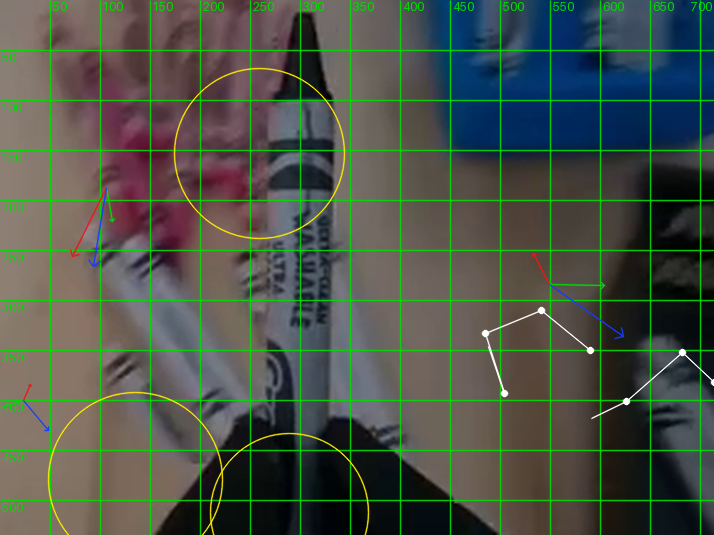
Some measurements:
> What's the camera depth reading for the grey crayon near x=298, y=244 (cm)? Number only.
10.3
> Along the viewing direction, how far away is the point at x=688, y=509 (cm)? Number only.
24.5
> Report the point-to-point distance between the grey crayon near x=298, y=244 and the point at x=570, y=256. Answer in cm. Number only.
18.8
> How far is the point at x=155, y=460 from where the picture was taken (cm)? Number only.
23.1
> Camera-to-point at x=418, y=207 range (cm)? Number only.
27.6
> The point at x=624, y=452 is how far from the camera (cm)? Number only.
22.0
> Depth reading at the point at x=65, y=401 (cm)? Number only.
23.5
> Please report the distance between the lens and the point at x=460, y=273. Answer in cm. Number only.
26.8
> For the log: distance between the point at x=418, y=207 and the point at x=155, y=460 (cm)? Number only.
12.0
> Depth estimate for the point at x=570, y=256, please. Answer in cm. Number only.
27.6
